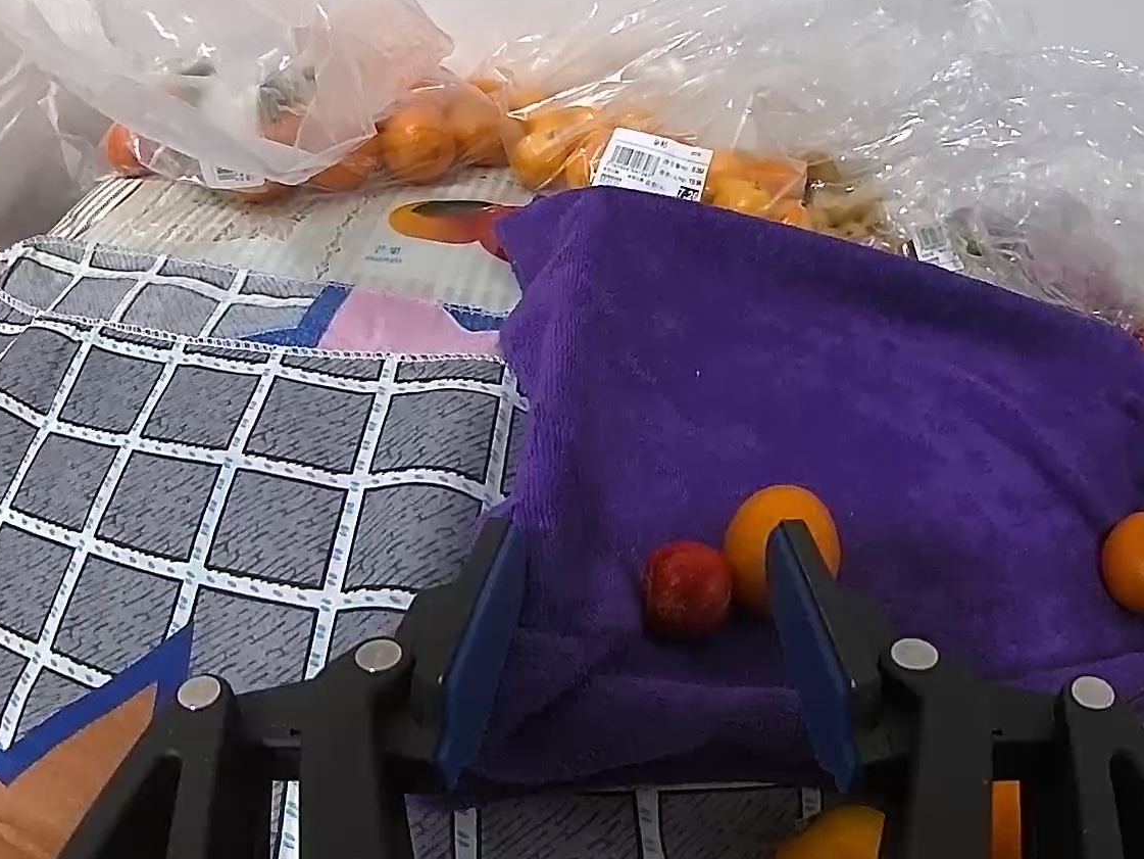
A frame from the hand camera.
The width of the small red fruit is 2 cm.
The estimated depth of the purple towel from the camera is 25 cm.
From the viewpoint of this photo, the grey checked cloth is 15 cm away.
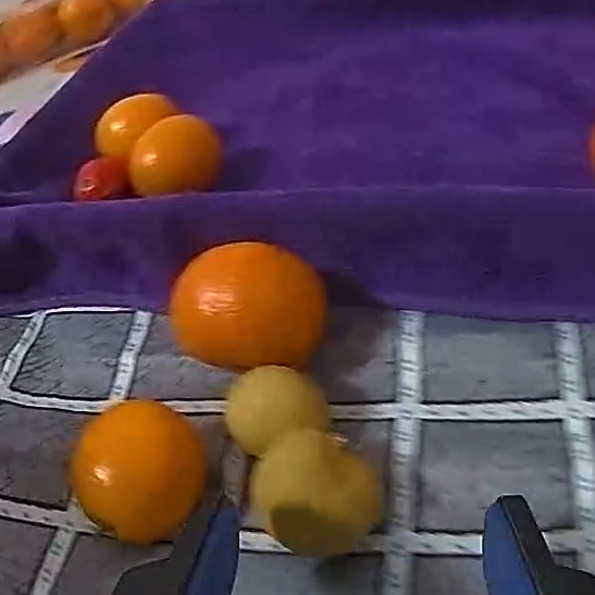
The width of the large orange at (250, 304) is 4 cm.
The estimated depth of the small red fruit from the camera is 23 cm.
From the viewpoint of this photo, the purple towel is 27 cm away.
